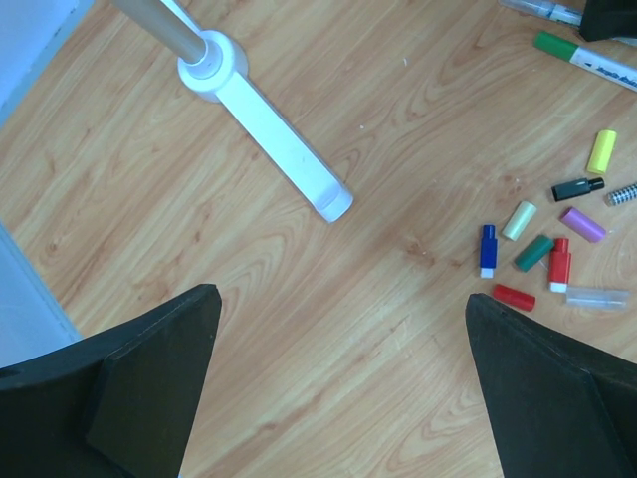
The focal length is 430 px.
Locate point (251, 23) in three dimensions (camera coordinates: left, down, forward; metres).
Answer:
(0.062, -0.201, 0.404)

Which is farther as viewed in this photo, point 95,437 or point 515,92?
point 515,92

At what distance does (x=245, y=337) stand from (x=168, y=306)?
0.292 meters

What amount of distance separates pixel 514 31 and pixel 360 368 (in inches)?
11.88

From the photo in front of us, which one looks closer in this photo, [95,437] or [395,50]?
[95,437]

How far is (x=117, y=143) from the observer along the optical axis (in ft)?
1.487

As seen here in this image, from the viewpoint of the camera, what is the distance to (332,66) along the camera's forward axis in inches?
14.86

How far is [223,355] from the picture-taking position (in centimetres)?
41.2

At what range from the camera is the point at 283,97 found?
15.47 inches

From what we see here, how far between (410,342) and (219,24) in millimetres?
343

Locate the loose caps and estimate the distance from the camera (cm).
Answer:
[560, 263], 30.7 cm

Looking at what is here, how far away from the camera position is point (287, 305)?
391mm

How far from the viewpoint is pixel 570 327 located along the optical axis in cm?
31.5

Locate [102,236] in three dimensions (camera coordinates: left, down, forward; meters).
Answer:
(0.226, -0.002, 0.459)

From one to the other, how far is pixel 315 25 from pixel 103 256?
0.314m

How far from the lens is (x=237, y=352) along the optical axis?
408mm

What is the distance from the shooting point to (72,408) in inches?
2.85
